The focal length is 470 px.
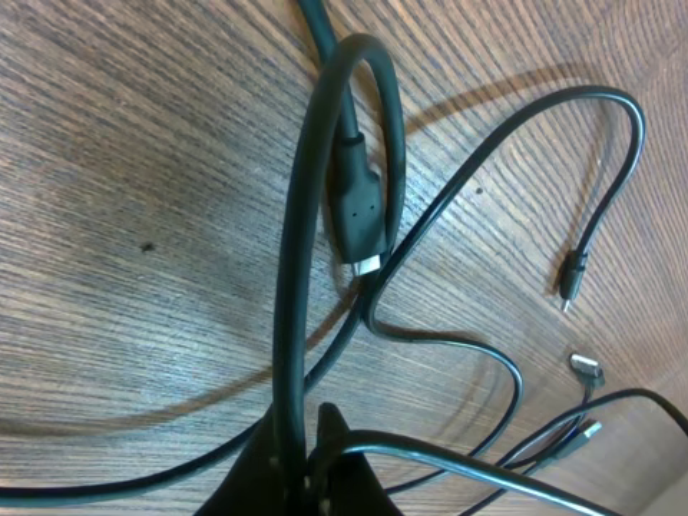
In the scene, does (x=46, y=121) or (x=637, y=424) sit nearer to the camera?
(x=46, y=121)

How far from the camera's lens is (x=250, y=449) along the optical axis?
0.227 ft

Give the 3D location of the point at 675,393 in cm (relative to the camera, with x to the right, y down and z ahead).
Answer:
(29.7, 12.2, 43.8)

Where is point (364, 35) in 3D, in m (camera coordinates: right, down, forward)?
(0.004, -0.045, 0.095)

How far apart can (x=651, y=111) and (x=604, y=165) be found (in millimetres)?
24

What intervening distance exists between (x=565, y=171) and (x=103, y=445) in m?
0.17

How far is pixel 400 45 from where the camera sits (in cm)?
10.3

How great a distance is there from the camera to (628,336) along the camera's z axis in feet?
0.94

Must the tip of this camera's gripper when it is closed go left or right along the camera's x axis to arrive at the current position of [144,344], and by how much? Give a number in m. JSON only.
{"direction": "left", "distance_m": 0.040}

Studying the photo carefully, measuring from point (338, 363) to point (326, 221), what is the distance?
5.6 cm

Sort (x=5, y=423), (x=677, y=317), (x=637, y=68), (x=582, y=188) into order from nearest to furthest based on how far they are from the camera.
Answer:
(x=5, y=423) < (x=637, y=68) < (x=582, y=188) < (x=677, y=317)

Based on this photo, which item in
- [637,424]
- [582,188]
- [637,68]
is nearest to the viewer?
[637,68]

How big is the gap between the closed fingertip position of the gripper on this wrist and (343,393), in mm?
70

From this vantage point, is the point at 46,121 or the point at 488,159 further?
the point at 488,159

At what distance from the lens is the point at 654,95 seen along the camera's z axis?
0.17m

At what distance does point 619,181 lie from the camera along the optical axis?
179mm

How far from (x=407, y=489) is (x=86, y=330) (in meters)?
0.20

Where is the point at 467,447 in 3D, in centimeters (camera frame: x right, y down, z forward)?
(6.5, 10.0, 25.0)

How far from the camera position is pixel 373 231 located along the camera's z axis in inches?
4.71

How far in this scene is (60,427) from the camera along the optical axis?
10.8 cm

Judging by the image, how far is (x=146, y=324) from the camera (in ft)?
0.35

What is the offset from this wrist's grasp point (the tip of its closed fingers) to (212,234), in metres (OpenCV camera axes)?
(-0.021, -0.039, 0.008)

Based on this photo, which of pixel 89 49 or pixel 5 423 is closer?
pixel 89 49

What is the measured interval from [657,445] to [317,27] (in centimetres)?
61.5

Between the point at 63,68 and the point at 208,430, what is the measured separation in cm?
10.5

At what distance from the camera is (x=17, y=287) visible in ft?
0.28

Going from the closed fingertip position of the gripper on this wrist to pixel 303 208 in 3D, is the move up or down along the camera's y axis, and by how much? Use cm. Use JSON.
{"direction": "up", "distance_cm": 4.1}
